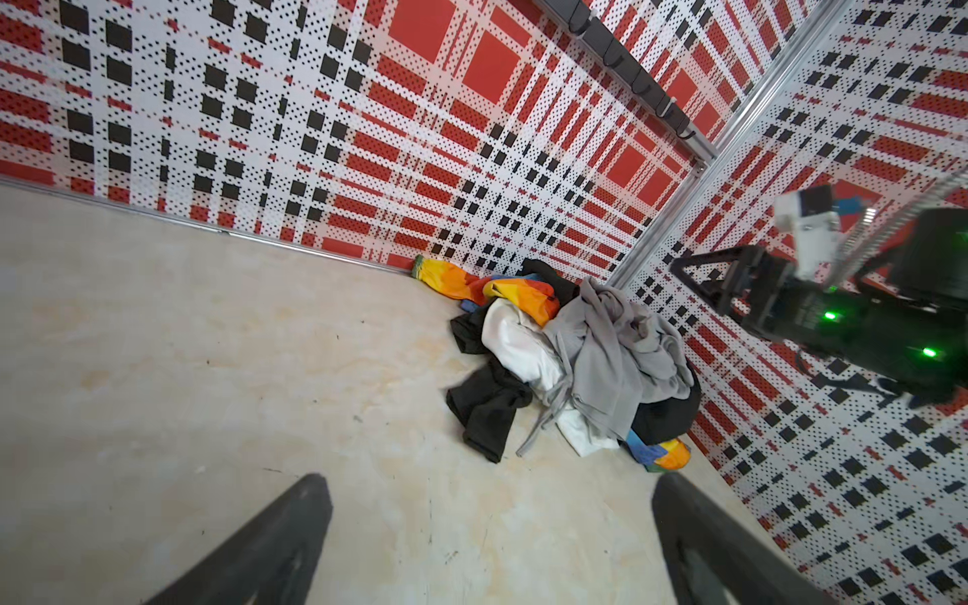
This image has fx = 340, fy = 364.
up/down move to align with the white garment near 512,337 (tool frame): Down 18 centimeters
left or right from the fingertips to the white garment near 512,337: Right
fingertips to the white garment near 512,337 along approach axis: 36 centimeters
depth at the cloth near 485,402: 45 centimeters
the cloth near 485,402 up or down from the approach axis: Down
